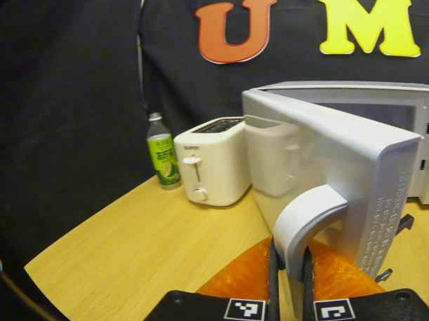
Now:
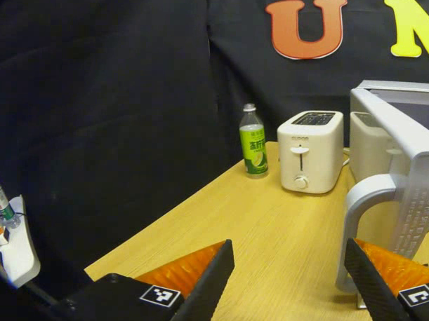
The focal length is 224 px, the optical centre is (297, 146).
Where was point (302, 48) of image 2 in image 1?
[228, 52]
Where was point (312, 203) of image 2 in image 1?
[214, 216]
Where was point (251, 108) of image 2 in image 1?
[157, 117]
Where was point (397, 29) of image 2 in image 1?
[328, 25]
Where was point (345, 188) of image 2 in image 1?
[253, 199]
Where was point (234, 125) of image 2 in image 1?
hidden
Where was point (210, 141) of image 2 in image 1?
[141, 152]
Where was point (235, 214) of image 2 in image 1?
[139, 227]
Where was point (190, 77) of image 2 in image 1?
[120, 86]
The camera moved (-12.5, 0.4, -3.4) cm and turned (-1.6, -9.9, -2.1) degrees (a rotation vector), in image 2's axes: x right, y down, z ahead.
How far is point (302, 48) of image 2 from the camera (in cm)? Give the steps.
In image 1: (228, 52)
Lens distortion: too large to triangulate
Estimated depth ≈ 72.7 cm
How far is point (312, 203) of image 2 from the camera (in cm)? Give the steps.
In image 1: (214, 216)
Lens distortion: too large to triangulate
Estimated depth ≈ 44.1 cm
